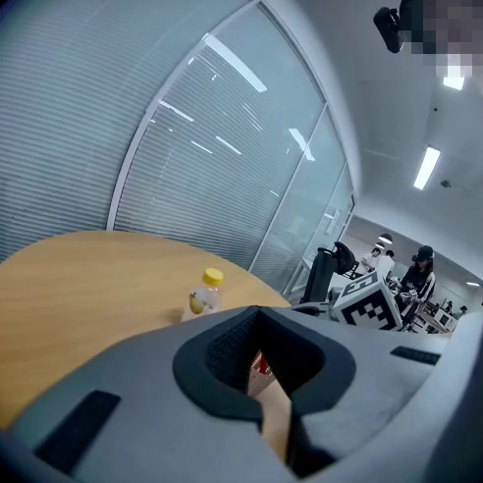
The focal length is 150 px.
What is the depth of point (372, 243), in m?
4.110
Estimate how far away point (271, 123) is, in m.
0.901
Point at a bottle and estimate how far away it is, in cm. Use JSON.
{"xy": [204, 299], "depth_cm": 27.8}
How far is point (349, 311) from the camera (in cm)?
14.3
